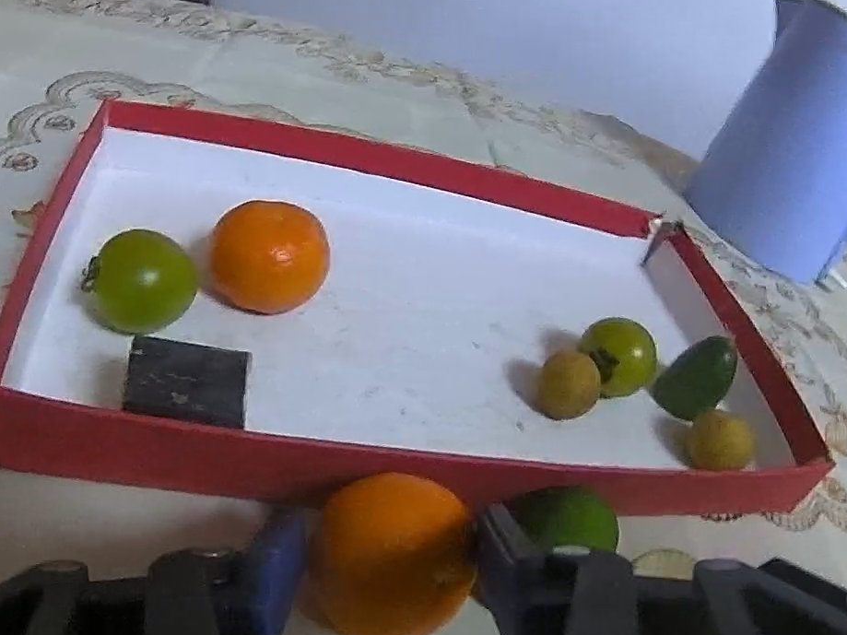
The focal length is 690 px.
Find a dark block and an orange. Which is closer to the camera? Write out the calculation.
Dark block: at (194, 382), depth ~ 17.1 cm
Orange: at (271, 250), depth ~ 23.3 cm
Comparison: 17.1 < 23.3
Closer: dark block
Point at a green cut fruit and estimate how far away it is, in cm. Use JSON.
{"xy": [696, 382], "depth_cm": 27.8}
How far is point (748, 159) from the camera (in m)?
0.49
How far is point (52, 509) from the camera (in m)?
0.17
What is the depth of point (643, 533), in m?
0.23
